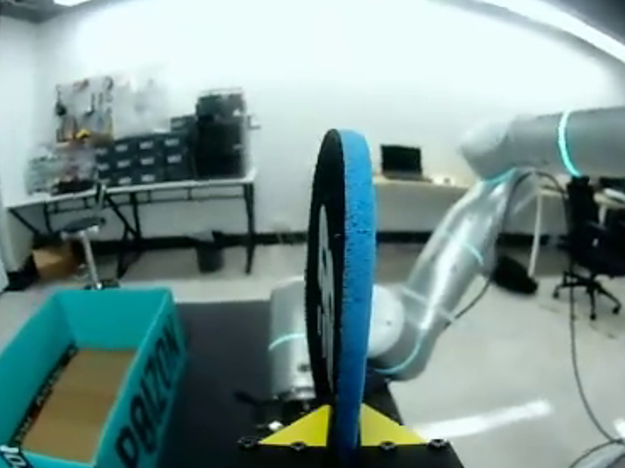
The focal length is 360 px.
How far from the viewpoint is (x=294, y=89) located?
277.8cm

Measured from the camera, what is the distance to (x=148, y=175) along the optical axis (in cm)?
257.4

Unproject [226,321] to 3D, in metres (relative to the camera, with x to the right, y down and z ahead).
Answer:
(-0.204, 0.201, 0.810)

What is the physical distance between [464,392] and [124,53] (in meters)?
3.57

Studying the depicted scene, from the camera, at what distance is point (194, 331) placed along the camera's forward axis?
760 mm

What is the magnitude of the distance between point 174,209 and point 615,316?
3.92m

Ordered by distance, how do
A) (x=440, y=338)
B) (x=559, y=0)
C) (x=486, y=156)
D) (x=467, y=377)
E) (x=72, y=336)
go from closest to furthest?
(x=486, y=156) < (x=72, y=336) < (x=467, y=377) < (x=440, y=338) < (x=559, y=0)

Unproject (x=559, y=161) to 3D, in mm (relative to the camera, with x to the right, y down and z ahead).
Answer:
(353, -115, 425)

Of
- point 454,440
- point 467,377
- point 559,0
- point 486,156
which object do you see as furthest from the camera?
point 559,0

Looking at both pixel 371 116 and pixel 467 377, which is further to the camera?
pixel 371 116

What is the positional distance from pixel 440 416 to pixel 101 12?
4063 millimetres

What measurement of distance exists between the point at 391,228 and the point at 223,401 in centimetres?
290.0

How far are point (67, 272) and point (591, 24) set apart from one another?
5.27m

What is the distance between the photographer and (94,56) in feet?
8.43

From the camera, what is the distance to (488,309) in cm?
223.4

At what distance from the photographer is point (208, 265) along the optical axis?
9.217 feet

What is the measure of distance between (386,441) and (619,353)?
2.65 meters

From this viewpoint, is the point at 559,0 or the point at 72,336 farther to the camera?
the point at 559,0

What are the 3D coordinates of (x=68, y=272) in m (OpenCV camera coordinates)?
(-2.038, 0.254, 2.478)

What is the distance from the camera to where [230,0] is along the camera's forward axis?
8.250 ft

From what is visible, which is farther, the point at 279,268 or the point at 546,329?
the point at 279,268

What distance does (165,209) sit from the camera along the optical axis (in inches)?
121.36

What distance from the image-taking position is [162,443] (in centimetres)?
45.8
